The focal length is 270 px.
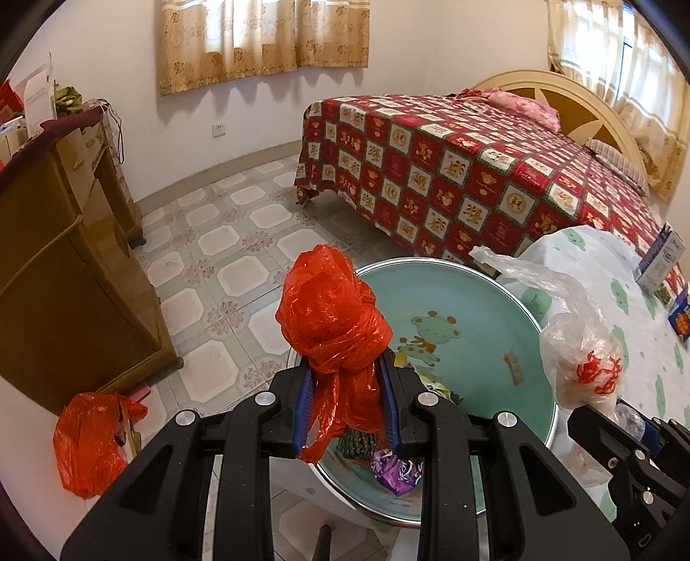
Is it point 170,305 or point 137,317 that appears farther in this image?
point 170,305

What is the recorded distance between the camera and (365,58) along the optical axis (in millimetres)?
1540

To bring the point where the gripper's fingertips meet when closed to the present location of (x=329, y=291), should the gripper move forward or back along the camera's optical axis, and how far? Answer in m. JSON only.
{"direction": "back", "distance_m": 0.039}

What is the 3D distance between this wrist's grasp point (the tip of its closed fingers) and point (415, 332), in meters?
0.209

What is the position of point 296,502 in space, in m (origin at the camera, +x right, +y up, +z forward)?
(-0.128, -0.575, 0.517)

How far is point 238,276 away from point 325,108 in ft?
2.506

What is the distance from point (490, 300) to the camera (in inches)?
9.16

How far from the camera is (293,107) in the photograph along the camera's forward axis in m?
1.602

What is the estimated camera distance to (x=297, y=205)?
4.510 feet

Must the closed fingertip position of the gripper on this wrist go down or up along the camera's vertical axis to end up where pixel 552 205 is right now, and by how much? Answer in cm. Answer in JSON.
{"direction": "up", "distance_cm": 21.2}

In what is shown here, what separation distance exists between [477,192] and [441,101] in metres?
0.893

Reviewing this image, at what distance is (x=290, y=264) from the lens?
1.084m

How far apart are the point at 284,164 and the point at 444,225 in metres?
1.409

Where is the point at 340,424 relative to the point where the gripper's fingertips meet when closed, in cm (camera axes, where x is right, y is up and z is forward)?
(-0.2, -2.3, -3.1)

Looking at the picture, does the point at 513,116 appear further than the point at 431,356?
Yes

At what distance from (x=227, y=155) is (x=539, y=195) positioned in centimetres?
177.5

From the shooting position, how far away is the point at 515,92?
1530mm

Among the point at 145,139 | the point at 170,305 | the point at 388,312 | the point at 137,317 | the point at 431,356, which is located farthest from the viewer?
the point at 145,139

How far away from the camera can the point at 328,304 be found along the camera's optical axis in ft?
0.302

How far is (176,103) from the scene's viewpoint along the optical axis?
1.052m

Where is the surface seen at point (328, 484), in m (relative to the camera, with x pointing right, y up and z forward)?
(-0.010, -0.117, 0.123)

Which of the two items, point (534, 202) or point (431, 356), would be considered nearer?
point (431, 356)

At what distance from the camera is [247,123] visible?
1.470 m

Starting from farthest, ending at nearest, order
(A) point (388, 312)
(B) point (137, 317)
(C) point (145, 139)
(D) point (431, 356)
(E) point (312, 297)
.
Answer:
(C) point (145, 139), (B) point (137, 317), (D) point (431, 356), (A) point (388, 312), (E) point (312, 297)

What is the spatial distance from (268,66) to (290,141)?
0.654 meters

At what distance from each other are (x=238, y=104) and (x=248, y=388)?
5.379 ft

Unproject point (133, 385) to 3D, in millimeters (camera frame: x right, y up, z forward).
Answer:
(-694, -334, 620)
